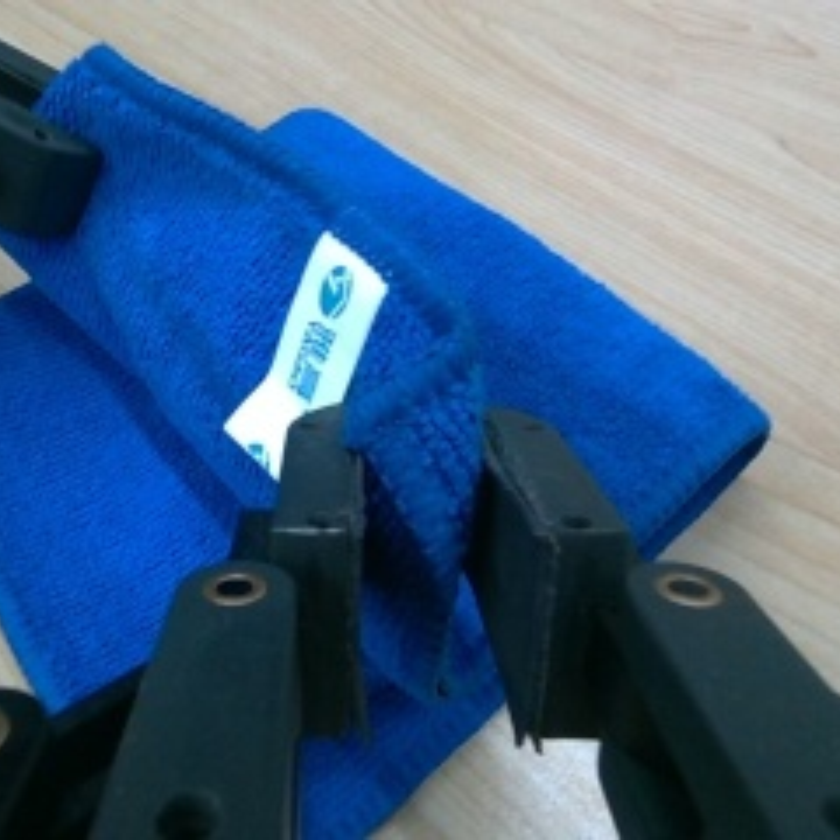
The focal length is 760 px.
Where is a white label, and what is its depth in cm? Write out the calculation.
Location: (341, 288)
Edge pixels: (260, 458), (359, 261)
Span in the image = sqrt((359 - 260)^2 + (458 - 261)^2) = 220 px
Actual span: about 3.1 cm
Distance from the camera = focal length * actual span / span in the image = 760 * 3.1 / 220 = 10.7 cm
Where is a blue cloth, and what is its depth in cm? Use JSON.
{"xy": [57, 400], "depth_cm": 17.6}
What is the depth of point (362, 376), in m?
0.096
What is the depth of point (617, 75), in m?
0.254
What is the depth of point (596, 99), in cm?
24.7
